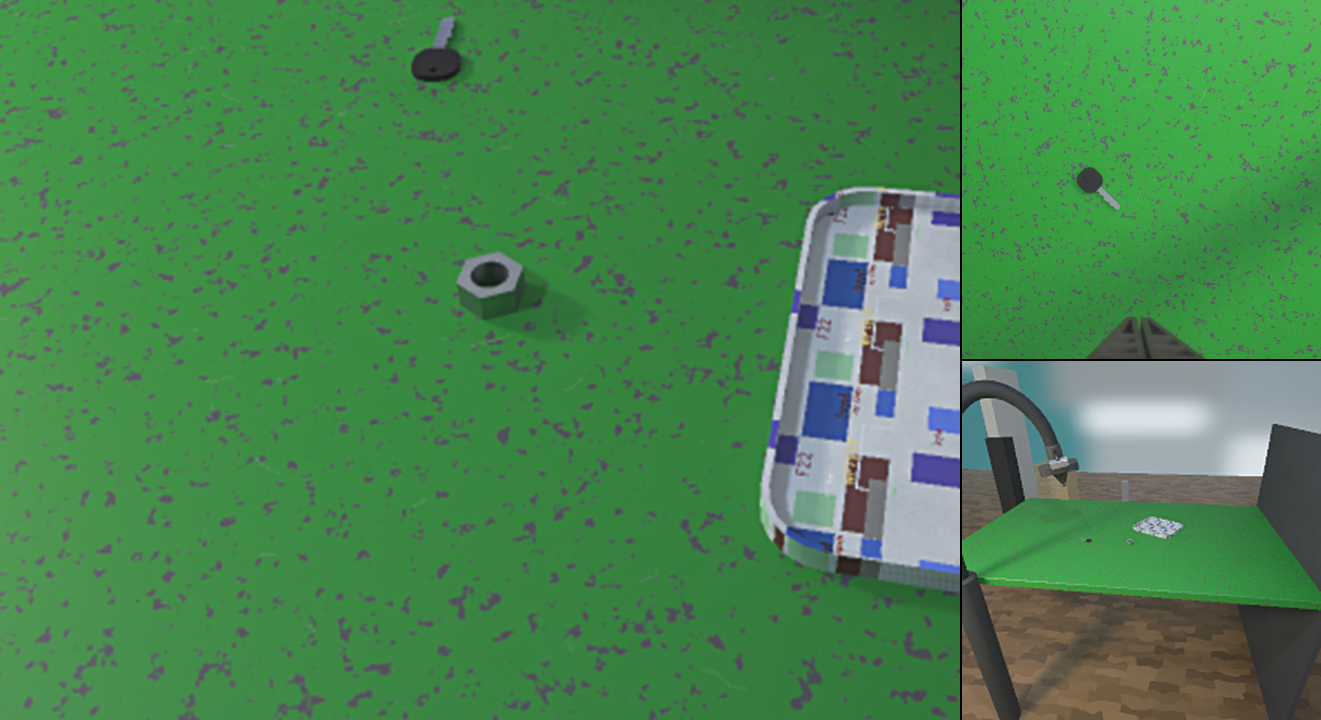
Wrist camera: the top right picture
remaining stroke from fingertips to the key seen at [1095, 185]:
0.273 m
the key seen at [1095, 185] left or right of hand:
Left
